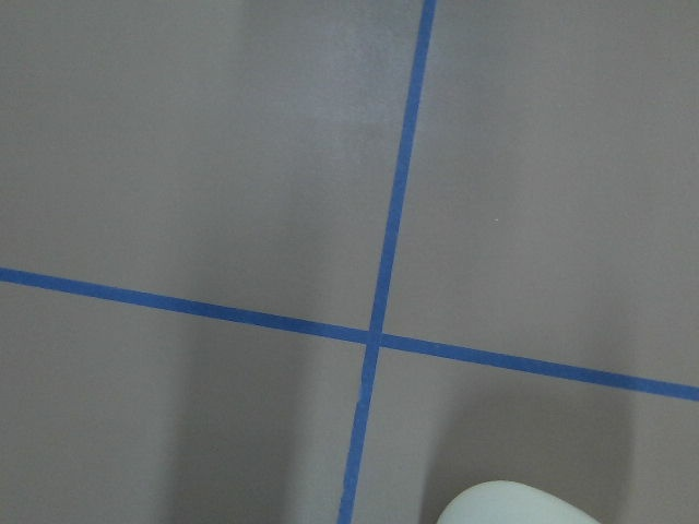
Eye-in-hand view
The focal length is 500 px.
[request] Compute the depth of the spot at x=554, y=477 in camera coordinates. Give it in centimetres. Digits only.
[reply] 36.5
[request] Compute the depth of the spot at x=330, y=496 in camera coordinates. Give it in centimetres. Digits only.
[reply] 36.3
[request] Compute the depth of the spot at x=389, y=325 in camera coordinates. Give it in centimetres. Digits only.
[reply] 37.6
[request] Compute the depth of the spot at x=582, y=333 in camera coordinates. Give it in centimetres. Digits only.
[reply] 37.6
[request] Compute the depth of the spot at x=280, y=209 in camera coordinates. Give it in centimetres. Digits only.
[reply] 38.5
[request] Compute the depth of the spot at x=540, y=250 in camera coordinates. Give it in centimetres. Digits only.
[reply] 38.2
